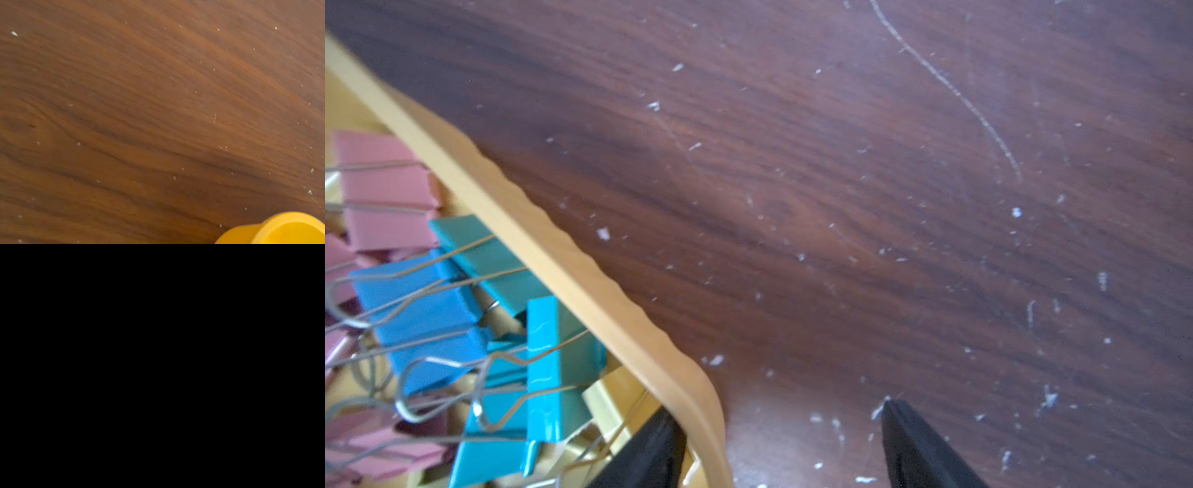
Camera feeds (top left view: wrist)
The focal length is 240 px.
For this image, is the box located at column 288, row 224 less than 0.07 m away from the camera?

No.

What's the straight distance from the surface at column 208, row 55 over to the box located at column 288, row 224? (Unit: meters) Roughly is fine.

0.16 m.

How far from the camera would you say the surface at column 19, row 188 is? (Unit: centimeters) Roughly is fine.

17 cm.

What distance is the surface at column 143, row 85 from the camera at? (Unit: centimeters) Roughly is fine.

22 cm.

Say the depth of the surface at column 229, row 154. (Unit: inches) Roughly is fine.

9 in.

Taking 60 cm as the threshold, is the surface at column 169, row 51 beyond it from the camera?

No.

